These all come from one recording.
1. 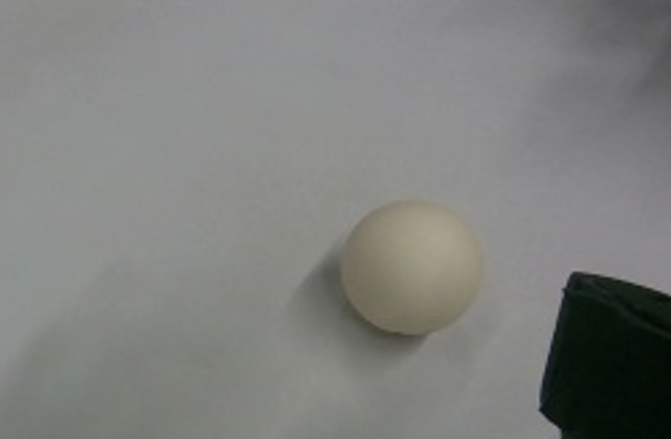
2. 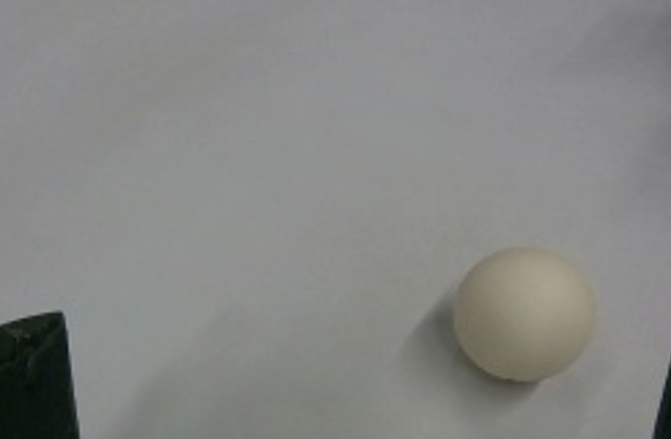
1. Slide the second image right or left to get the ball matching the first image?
left
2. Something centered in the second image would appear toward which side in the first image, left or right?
left
